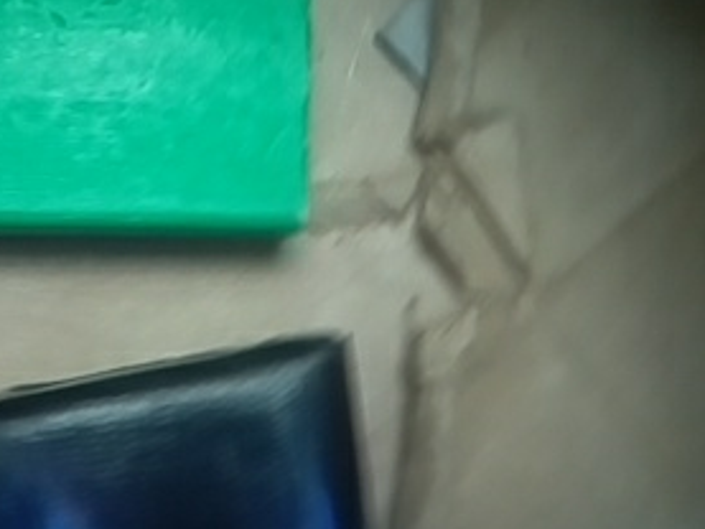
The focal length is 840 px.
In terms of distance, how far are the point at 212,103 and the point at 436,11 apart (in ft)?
0.110

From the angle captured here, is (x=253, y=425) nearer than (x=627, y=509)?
Yes

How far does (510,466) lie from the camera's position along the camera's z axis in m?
0.104

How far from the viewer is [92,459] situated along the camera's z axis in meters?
0.077

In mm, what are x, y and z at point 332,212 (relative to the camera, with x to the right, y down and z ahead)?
(-2, -6, 103)

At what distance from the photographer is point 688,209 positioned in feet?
0.366

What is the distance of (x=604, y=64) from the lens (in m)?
0.111

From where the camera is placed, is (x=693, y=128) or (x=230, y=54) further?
(x=693, y=128)

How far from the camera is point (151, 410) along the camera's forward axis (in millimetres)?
79

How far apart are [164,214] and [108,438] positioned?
0.024m

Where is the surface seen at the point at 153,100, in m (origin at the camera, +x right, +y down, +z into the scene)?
(-0.020, -0.017, 0.086)

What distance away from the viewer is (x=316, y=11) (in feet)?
0.343

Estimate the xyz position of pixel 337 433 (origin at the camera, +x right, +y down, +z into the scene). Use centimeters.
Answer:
(-0.1, 1.6, 8.3)

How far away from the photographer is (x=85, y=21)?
0.279 feet

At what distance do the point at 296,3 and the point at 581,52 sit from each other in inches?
1.51

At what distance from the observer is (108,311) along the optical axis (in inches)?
3.78

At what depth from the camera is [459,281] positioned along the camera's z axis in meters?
0.105

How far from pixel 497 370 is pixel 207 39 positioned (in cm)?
5.1

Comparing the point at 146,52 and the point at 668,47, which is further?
the point at 668,47

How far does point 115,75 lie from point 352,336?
1.58 inches
